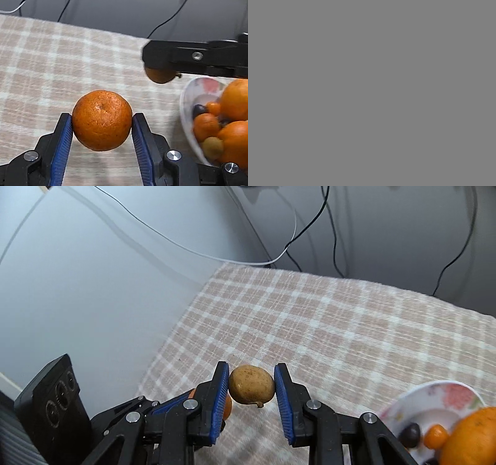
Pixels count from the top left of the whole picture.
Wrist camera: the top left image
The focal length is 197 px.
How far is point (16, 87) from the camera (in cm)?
21.3
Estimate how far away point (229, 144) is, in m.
0.18
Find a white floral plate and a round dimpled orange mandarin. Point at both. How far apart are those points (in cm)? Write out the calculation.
White floral plate: at (189, 98), depth ≈ 25.1 cm
Round dimpled orange mandarin: at (102, 124), depth ≈ 10.7 cm
Gap in the image plane ≈ 12.0 cm
Depth gap = 25.1 − 10.7 = 14.4 cm
Straight-line distance = √(gap in the image plane² + depth gap²) = √(12.0² + 14.4²) = 18.7 cm
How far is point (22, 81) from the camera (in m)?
0.22
